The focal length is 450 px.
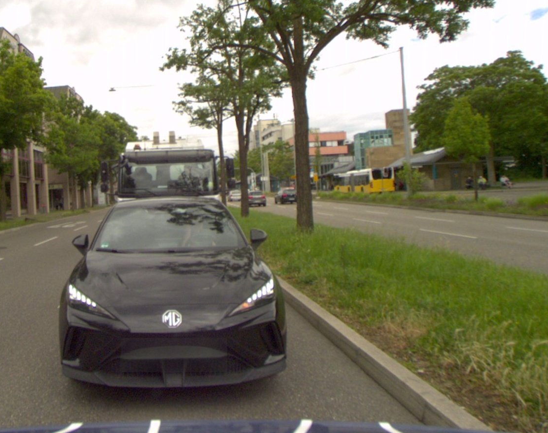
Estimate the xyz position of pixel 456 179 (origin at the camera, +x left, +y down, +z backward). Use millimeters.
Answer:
(-18474, -4133, -55575)

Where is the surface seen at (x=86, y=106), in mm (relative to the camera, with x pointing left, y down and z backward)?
(21302, -12419, -46490)

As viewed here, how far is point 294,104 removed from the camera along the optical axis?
40.7ft

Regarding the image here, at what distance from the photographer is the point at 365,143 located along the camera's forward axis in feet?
241

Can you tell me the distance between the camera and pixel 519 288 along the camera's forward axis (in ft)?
23.1

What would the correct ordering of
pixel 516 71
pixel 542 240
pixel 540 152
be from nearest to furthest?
pixel 542 240 < pixel 516 71 < pixel 540 152

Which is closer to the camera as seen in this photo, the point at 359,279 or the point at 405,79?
the point at 359,279

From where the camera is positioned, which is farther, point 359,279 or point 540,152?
point 540,152

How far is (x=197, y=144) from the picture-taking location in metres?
11.7

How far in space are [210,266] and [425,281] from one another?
12.7 feet

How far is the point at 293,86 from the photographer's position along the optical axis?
482 inches

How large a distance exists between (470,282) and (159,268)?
15.2 ft

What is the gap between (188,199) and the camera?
9028 mm

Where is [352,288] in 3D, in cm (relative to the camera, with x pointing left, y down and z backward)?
(-91, 94, -644)

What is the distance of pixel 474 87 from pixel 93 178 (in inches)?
1678

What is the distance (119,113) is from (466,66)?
45.5 meters

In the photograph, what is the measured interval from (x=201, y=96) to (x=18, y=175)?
23.2 m

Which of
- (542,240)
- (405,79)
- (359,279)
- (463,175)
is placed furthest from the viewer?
(463,175)

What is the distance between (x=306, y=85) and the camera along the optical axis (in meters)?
12.2

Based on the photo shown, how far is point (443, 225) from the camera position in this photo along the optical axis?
789 inches

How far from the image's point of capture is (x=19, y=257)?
445 inches

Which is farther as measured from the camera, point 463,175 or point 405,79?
point 463,175

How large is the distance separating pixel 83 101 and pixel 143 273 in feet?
159
